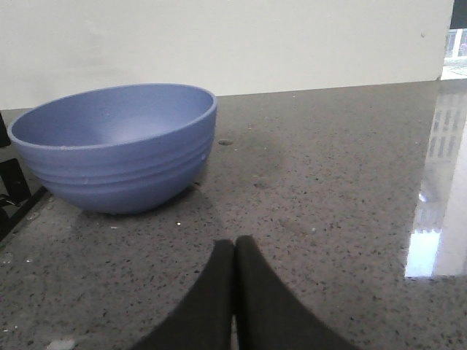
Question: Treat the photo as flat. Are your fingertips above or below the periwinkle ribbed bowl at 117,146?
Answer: Below

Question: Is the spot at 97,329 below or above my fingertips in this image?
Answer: Below

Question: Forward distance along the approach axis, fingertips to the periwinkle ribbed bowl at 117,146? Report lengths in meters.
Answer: Around 0.098 m

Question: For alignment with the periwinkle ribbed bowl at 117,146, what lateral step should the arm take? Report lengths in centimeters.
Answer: Left 6.7 cm

